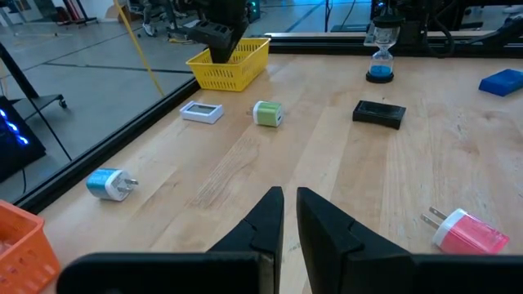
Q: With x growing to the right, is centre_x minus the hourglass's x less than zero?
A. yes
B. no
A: A
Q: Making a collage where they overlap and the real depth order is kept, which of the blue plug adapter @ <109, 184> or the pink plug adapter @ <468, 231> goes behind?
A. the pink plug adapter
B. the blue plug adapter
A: B
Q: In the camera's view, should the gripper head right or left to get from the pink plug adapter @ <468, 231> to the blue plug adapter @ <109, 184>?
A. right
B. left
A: B
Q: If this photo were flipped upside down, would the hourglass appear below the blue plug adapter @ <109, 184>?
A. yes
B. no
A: A
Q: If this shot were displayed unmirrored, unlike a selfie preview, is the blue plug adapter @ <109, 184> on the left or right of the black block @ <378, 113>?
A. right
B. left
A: B
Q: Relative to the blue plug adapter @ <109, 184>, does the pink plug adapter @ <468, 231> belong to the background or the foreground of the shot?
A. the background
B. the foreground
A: B
